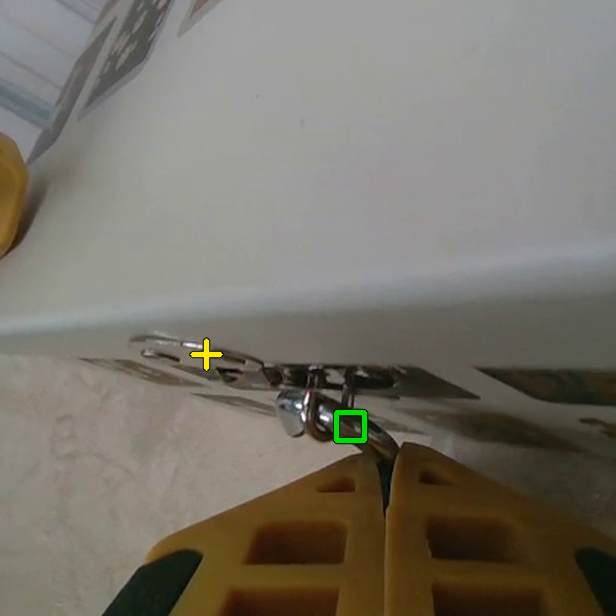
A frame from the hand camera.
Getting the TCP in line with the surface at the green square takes 0.2 inches to the left and 0.5 inches up.
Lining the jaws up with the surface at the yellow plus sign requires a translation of 1.0 inches to the left and 0.9 inches up.
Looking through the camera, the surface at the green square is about 3.4 inches away.
